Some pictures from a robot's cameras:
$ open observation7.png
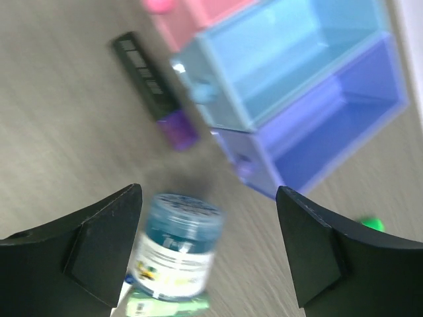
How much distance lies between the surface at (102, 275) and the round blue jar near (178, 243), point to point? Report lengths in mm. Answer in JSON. {"result_mm": 105}
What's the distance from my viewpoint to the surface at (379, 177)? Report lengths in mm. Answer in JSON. {"result_mm": 368}
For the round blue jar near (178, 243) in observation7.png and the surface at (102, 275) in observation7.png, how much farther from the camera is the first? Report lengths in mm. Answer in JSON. {"result_mm": 102}
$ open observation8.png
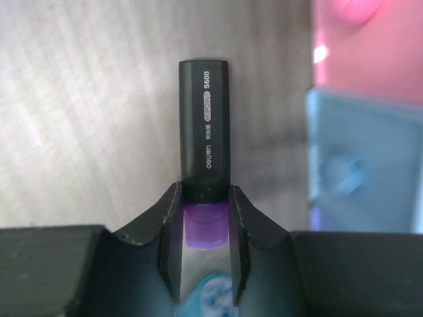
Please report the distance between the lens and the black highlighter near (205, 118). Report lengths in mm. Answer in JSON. {"result_mm": 128}
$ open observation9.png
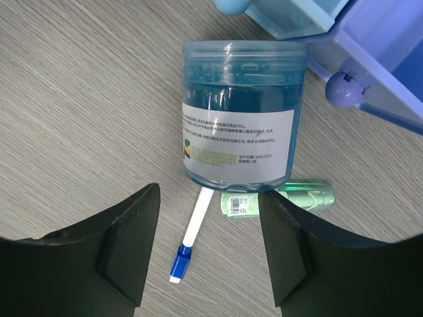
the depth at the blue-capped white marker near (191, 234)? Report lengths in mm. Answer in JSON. {"result_mm": 207}
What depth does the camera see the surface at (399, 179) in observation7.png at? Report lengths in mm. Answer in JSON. {"result_mm": 387}
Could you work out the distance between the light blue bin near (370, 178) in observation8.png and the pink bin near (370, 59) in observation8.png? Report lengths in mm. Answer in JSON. {"result_mm": 48}
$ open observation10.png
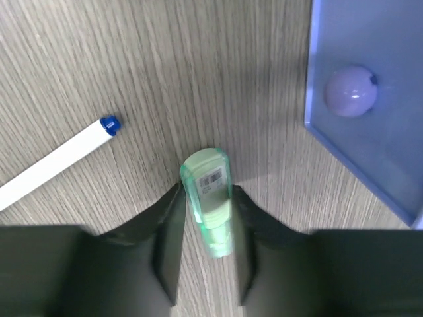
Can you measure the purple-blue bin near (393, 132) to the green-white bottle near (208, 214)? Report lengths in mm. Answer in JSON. {"result_mm": 89}
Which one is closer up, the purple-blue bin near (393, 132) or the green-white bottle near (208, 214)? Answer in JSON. {"result": "purple-blue bin"}
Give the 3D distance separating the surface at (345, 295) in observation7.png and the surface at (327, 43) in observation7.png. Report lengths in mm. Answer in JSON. {"result_mm": 283}
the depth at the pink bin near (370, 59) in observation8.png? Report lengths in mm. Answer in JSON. {"result_mm": 97}
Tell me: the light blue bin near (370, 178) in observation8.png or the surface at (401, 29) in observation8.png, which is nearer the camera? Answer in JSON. {"result": "surface at (401, 29) in observation8.png"}
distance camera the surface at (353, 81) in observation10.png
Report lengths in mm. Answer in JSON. {"result_mm": 91}
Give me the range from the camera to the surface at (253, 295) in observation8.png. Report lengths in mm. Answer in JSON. {"result_mm": 68}
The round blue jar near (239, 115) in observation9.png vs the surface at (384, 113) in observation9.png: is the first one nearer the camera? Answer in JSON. {"result": true}
